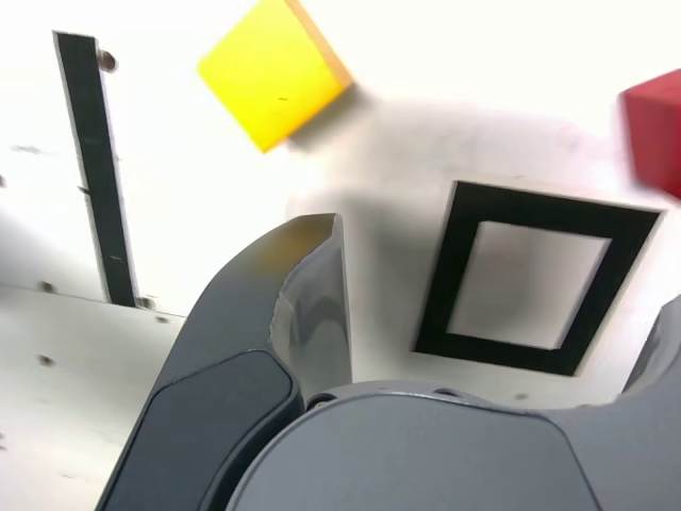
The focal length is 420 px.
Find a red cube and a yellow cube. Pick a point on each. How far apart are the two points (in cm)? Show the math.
Red cube: pixel (651, 101), depth ≈ 15.3 cm
Yellow cube: pixel (275, 71), depth ≈ 14.4 cm
Difference across the image ≈ 13.9 cm
Depth difference = 15.3 − 14.4 = 0.9 cm
Total distance = √(difference across the image² + depth difference²) = √(13.9² + 0.9²) = 13.9 cm
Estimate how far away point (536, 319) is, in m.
0.23
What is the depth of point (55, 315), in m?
0.27
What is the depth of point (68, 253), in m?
0.24
